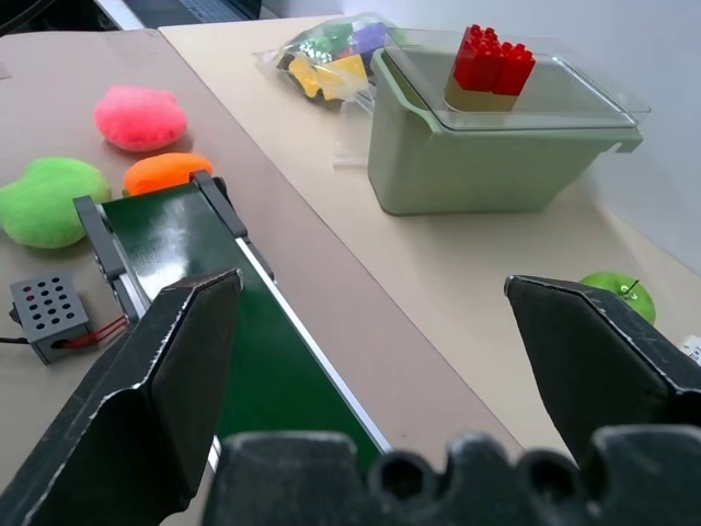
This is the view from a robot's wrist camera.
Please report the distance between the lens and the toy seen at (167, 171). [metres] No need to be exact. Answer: ~0.43 m
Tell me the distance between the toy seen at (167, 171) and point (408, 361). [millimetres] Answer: ~294 mm
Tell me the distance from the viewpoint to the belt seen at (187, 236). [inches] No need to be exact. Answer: ~14 in
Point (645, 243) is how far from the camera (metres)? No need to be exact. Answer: ~0.56 m
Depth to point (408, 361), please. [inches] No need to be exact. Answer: ~15 in
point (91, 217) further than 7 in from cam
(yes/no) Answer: yes
